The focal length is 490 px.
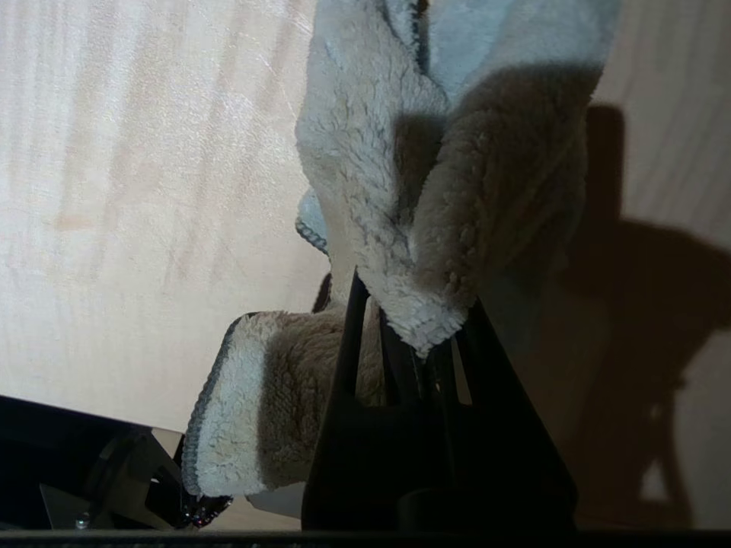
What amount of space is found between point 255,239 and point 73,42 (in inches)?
4.24

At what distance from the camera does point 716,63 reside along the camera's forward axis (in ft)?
0.605

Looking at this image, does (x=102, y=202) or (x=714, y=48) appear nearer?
(x=714, y=48)

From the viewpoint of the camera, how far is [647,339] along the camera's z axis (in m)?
0.219

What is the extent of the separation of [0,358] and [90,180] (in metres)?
0.106

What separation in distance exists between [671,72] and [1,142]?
10.97 inches

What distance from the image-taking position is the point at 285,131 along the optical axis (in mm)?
205

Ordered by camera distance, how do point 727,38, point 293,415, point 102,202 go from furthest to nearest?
point 102,202 > point 727,38 > point 293,415

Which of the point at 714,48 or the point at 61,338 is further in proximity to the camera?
the point at 61,338

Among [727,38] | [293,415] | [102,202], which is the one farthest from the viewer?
[102,202]

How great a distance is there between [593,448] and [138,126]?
10.04 inches

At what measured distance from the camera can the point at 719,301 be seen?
0.210 metres

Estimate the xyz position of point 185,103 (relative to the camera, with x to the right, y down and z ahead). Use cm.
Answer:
(-7.5, -7.1, 20.5)

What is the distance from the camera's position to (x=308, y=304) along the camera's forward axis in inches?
8.90

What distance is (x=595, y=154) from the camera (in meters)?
0.196

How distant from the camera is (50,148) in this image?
21.5 centimetres

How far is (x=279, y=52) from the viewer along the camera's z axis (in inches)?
7.76

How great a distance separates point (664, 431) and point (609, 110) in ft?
0.498

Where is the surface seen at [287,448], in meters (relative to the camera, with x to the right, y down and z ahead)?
(-0.021, 0.047, 0.132)

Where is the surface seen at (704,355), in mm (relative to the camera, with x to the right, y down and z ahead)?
(153, 37, 219)

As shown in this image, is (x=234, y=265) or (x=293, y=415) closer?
(x=293, y=415)

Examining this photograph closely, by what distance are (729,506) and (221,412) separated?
0.830 ft

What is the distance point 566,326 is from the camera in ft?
0.723
